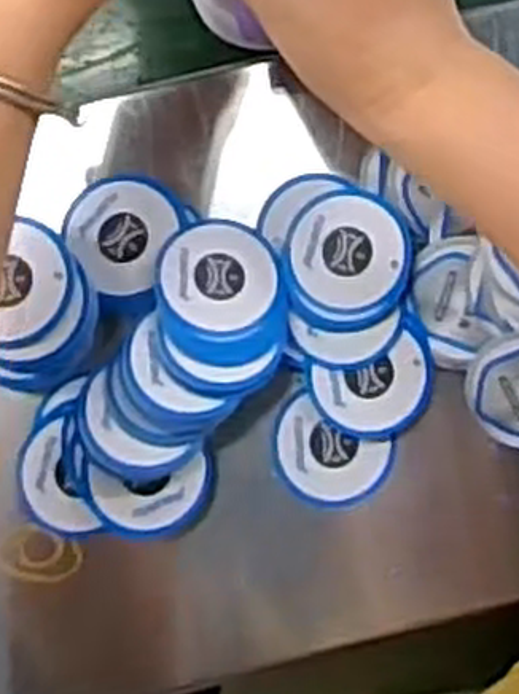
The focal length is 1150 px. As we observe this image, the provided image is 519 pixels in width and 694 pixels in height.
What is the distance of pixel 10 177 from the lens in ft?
1.17

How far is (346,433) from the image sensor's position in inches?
18.34

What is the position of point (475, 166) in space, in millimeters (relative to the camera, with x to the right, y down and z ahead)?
(71, -59, 371)

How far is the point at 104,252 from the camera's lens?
46.1 centimetres

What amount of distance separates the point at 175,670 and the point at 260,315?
0.805 ft

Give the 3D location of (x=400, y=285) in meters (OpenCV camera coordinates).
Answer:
(0.055, -0.024, 0.452)

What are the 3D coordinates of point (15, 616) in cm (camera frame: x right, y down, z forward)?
(-11.5, 12.6, 60.1)

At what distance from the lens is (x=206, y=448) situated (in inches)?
18.50

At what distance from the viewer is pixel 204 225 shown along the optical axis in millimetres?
459

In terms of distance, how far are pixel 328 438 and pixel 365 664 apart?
0.16 m

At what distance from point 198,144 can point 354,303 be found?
0.563ft

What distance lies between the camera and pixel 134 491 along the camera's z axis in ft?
1.53

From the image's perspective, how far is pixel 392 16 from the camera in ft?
1.20

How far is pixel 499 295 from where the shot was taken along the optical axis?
0.44 m

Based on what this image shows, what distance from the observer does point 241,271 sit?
455 millimetres
